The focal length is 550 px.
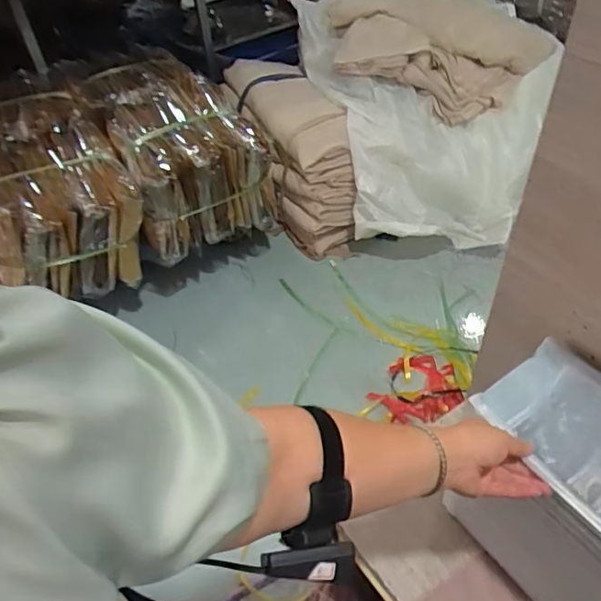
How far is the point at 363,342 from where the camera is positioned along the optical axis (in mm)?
1398

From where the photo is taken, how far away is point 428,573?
729mm

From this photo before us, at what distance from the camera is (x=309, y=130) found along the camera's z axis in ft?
4.924

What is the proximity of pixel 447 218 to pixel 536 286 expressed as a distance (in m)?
0.910

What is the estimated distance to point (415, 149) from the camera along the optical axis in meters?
1.532

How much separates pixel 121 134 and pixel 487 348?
1.114 metres

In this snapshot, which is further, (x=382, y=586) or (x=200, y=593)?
(x=200, y=593)

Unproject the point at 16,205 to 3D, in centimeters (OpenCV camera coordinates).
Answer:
(-65.1, -21.9, 126.1)

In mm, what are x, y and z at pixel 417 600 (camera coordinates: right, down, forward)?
(150, 386, 707)

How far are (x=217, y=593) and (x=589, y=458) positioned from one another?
732 mm

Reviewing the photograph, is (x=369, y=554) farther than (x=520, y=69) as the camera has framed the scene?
No

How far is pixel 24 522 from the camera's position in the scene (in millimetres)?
189

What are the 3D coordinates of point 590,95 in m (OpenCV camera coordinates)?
(0.266, -0.188, 0.504)

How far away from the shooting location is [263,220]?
1.526 m

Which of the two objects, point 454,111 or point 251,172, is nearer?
point 251,172

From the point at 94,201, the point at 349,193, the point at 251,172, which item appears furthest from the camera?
the point at 349,193

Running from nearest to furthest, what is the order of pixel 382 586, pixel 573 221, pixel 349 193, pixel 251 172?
pixel 573 221 < pixel 382 586 < pixel 251 172 < pixel 349 193

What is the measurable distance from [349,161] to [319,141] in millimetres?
97

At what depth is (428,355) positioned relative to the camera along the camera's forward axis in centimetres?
131.8

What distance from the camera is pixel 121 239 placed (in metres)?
1.294

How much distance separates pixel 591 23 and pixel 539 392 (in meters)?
0.368

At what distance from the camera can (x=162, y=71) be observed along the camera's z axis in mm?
1652

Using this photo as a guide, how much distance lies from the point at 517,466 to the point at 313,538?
0.251 m
